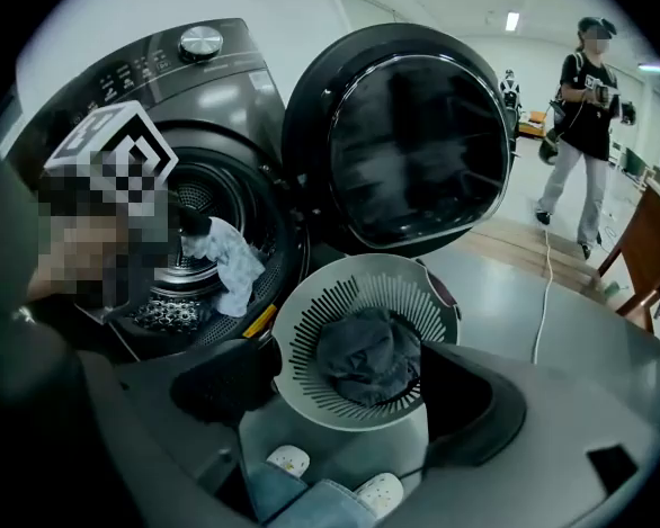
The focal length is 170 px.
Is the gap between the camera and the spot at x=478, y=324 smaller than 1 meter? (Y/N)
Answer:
Y
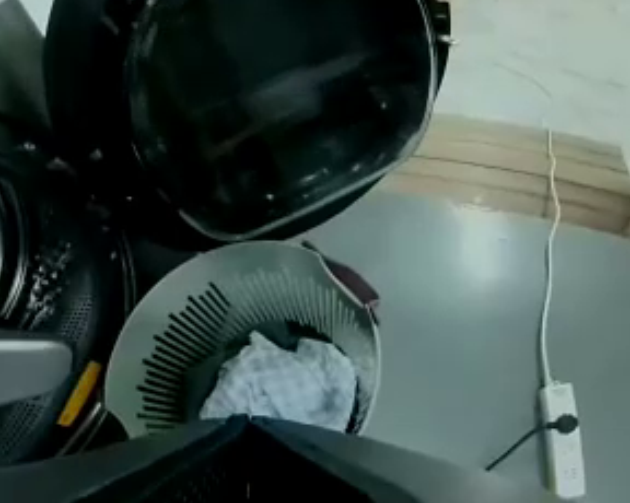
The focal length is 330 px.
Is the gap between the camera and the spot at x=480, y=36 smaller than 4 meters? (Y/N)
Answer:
Y
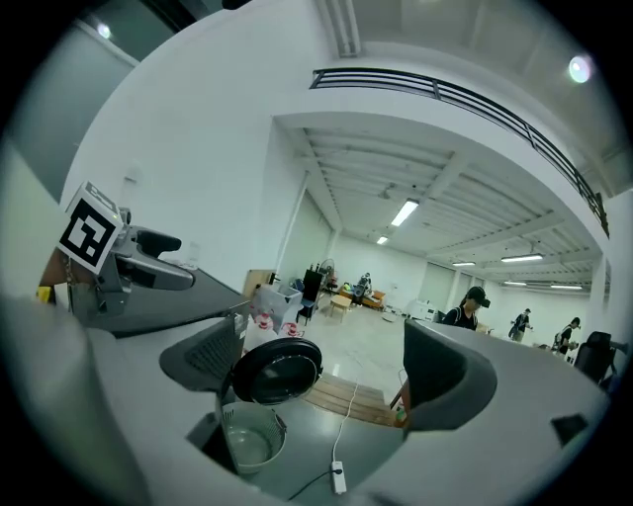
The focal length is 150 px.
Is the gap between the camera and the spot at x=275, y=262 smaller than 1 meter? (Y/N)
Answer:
N
